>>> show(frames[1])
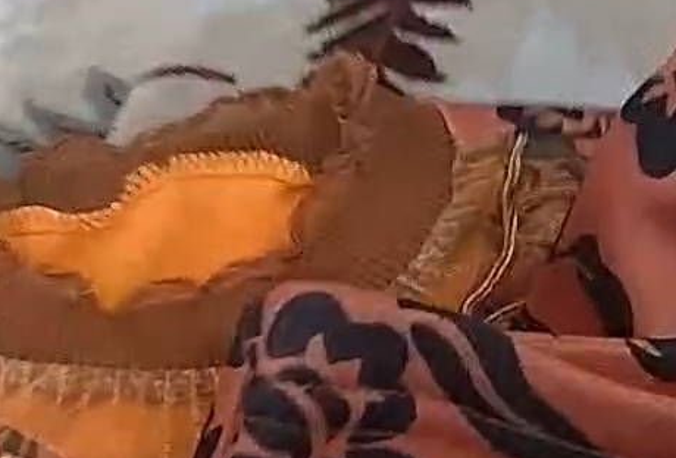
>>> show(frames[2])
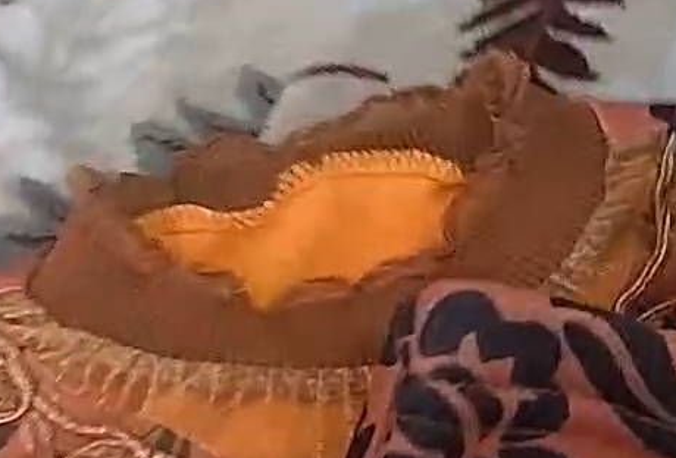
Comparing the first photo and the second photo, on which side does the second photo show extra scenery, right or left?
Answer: left
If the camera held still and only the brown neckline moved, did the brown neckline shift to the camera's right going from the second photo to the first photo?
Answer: no
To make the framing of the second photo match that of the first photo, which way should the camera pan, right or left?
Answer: right
